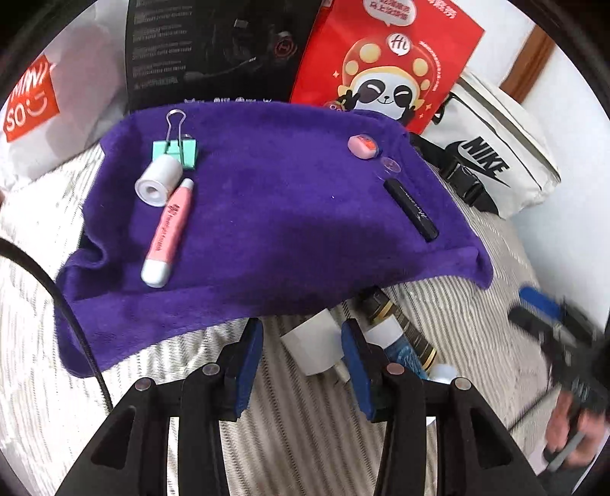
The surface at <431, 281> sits 193 mm from the camera.
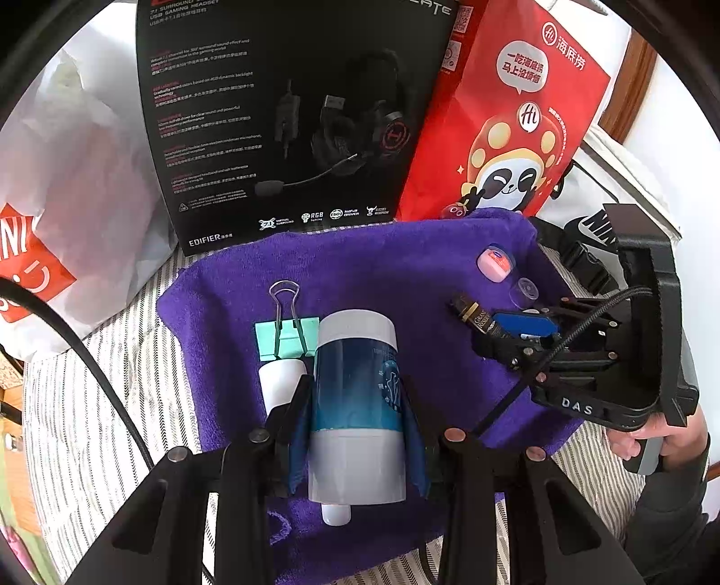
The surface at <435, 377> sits 187 mm from the camera.
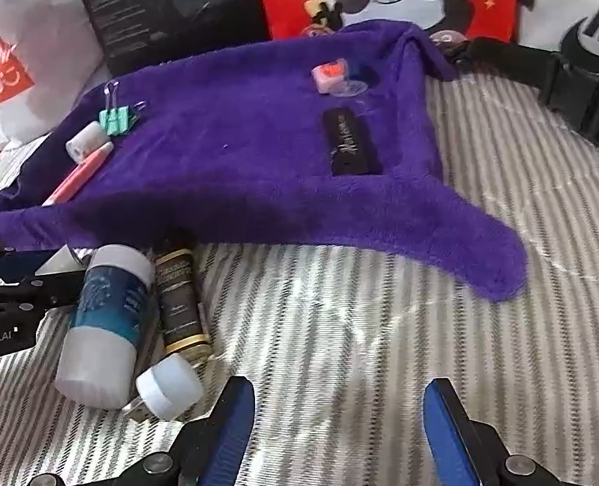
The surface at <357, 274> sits 186 mm from the camera.
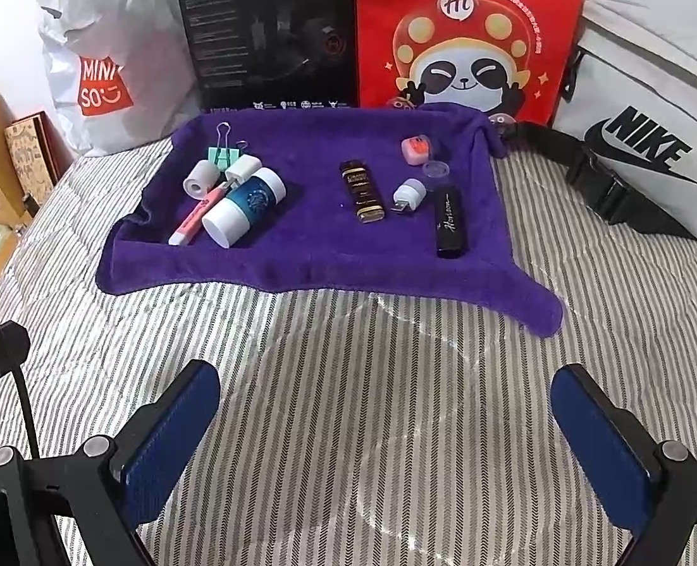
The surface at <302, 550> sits 195 mm from the camera.
